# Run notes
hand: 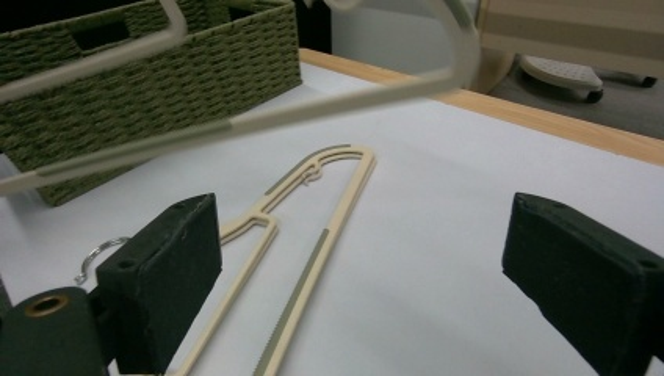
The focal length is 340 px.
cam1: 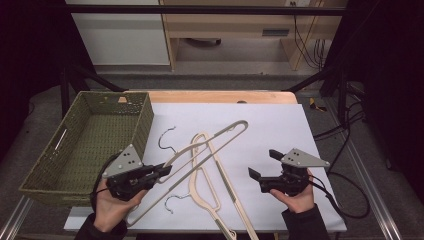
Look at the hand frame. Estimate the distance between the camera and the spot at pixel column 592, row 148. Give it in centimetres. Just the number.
37.2
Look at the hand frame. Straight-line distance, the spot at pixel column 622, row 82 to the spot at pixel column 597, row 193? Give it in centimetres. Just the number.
190.3
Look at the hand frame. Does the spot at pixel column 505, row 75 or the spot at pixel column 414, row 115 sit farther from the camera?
spot at pixel column 505, row 75
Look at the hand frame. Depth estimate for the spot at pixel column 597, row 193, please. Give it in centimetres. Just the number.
32.1
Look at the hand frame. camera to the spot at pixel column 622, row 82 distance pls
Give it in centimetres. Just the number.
169.3
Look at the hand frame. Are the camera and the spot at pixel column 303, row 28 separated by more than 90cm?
Yes.
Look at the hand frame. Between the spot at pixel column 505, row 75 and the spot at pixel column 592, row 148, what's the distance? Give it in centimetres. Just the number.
169.0
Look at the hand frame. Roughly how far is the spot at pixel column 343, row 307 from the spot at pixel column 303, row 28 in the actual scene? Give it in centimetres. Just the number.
139.0
